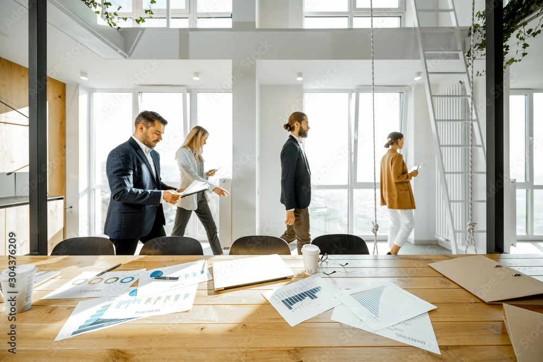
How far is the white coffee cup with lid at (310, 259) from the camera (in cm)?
112.1
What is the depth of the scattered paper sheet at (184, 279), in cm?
108.2
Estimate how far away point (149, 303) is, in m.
0.86
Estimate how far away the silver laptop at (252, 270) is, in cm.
112.5
